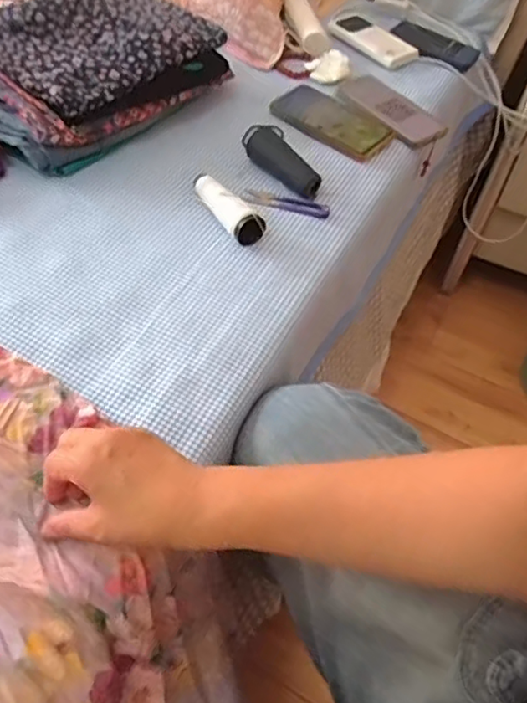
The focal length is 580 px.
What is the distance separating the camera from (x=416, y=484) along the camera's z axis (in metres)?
0.366

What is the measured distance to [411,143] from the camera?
2.558ft

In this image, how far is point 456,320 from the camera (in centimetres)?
127.2

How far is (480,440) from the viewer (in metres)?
1.079

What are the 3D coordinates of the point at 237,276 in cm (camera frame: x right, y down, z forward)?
(-2.7, -7.8, 58.8)

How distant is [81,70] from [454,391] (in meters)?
0.866

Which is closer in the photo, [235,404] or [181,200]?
[235,404]

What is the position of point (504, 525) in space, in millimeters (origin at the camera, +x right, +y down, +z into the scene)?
(138, 99, 352)

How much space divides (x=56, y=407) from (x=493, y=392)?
3.040 feet

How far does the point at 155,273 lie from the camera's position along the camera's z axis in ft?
1.921

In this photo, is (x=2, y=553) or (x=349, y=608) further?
(x=349, y=608)

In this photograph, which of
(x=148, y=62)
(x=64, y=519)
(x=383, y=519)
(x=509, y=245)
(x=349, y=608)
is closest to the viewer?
(x=383, y=519)

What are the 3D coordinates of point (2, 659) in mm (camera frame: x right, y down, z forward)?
(-158, 185, 357)

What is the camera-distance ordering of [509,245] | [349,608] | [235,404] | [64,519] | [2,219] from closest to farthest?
1. [64,519]
2. [349,608]
3. [235,404]
4. [2,219]
5. [509,245]

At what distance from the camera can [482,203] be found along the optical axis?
1.123 meters

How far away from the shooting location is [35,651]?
36.7 centimetres

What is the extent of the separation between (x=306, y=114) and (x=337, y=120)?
0.043 m

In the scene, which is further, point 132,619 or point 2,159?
point 2,159

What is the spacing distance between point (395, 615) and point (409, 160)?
0.576 m

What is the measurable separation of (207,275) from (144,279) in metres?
0.065

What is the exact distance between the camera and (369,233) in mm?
708

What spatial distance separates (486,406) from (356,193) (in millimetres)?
602

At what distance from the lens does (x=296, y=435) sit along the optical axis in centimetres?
48.2
